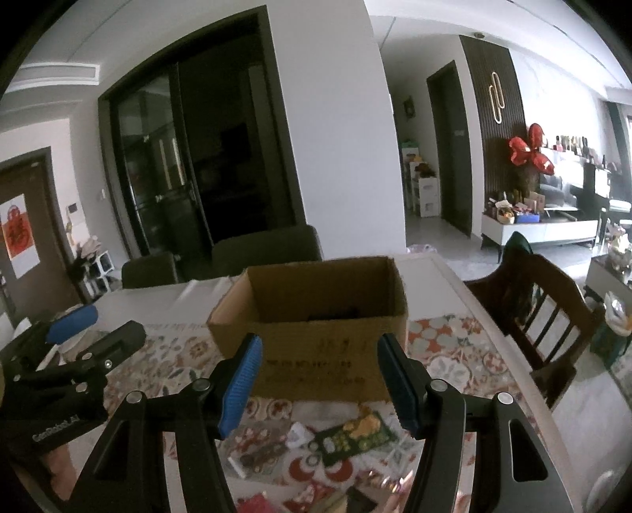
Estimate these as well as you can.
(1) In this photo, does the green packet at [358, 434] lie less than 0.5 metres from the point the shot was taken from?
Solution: yes
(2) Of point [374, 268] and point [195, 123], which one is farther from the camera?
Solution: point [195, 123]
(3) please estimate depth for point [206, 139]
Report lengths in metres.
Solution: 1.347 metres
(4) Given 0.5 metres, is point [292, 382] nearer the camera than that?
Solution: yes
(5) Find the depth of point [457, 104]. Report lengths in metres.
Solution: 1.946 metres
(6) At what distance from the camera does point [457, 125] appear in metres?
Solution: 2.138 metres
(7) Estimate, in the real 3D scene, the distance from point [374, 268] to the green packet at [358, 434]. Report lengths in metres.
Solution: 0.230 metres
